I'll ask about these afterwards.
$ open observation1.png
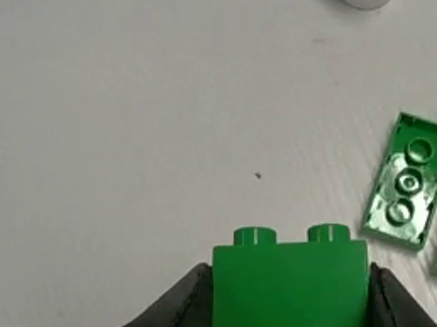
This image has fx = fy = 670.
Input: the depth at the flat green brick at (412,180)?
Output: I'd say 0.320 m.
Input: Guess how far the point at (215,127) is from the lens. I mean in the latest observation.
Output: Close to 0.352 m.
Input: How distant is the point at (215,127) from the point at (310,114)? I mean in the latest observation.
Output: Approximately 0.050 m.
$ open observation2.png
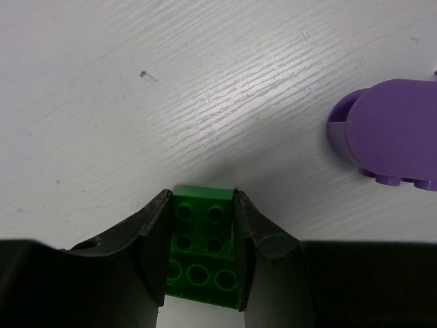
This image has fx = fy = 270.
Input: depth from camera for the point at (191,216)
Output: It's roughly 0.138 m from the lens.
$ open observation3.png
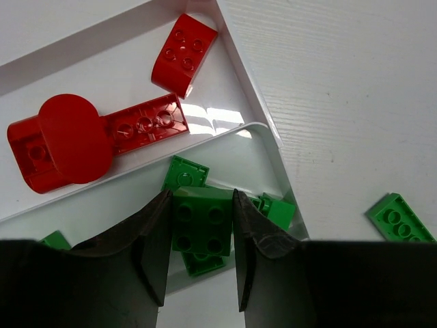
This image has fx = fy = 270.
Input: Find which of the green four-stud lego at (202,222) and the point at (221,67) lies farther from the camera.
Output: The farther one is the point at (221,67).
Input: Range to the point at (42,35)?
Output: It's roughly 0.222 m from the lens.
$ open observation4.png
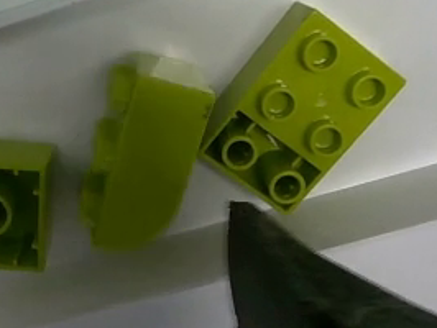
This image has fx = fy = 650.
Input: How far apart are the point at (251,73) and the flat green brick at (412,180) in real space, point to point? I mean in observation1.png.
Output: Estimated: 0.103 m.
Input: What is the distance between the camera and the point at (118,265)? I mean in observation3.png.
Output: Estimated at 0.062 m.
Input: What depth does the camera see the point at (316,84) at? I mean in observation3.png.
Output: Looks like 0.240 m.
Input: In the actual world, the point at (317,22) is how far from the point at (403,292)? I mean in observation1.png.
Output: That's roughly 0.260 m.
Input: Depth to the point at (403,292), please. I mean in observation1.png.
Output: Roughly 0.124 m from the viewpoint.
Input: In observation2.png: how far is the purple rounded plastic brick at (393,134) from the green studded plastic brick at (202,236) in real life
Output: Roughly 0.098 m in a straight line.
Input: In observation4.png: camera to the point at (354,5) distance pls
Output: About 0.183 m.
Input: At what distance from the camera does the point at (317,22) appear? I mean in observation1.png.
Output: The depth is 0.363 m.
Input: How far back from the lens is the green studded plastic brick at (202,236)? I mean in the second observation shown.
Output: 0.140 m.
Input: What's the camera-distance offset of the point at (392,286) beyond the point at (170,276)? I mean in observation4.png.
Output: 0.034 m.
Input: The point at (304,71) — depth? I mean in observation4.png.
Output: 0.169 m, roughly.
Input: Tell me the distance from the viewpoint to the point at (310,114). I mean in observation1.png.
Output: I'd estimate 0.347 m.
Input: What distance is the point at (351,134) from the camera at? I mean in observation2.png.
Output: Depth: 0.109 m.
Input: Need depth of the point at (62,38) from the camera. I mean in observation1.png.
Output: It's 0.381 m away.
